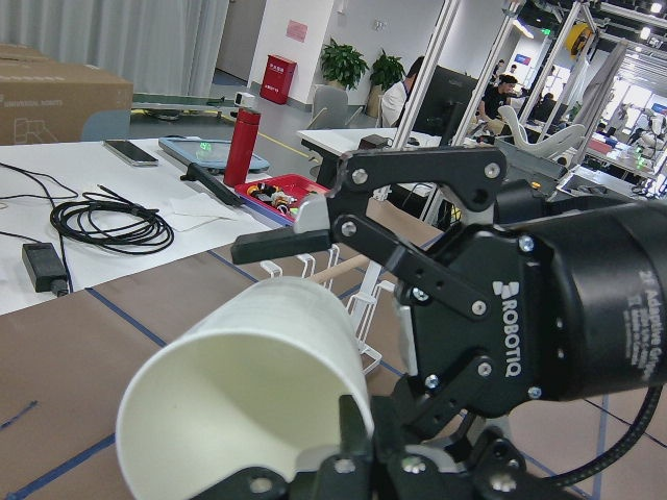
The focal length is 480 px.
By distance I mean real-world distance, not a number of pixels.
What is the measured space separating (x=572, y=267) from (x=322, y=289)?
0.323 ft

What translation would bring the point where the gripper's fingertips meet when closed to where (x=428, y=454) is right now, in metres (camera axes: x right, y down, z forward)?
(0.019, 0.012, 0.005)

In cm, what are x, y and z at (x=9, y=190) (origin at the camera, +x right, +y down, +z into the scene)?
(-67.8, -12.3, 99.2)

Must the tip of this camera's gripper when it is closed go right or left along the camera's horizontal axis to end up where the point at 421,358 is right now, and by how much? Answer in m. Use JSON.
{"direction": "right", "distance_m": 0.021}

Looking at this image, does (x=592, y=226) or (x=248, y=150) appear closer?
(x=592, y=226)

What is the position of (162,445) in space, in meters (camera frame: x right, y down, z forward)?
(-0.060, 0.067, 0.164)

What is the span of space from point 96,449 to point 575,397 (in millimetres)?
468

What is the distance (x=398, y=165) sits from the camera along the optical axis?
170 millimetres

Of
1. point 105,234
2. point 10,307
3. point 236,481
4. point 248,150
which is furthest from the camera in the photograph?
point 248,150

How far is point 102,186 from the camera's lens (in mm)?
1125

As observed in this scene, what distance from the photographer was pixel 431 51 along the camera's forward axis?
3.892 feet

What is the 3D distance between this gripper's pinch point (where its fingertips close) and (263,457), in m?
0.054

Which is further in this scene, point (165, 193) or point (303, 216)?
point (165, 193)

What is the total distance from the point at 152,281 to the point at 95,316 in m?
0.119

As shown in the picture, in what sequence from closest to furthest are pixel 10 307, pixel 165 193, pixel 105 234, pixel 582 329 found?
pixel 582 329 < pixel 10 307 < pixel 105 234 < pixel 165 193

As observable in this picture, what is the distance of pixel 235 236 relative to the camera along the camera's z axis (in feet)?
3.705

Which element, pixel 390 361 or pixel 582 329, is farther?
pixel 390 361

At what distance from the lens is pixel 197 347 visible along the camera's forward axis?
186mm

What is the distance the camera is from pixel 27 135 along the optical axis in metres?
2.541

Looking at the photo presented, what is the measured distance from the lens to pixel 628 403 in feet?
2.856

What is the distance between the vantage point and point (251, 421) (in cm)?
19.7

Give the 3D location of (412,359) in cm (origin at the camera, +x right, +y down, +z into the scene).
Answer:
(2.9, 4.3, 18.8)

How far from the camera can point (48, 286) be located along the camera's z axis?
0.758 metres

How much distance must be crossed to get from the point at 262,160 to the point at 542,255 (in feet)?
4.591

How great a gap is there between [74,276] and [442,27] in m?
0.973

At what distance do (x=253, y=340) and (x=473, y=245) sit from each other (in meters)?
0.101

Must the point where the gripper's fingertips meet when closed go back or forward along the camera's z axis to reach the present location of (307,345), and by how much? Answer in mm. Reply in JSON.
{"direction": "back", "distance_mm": 21}
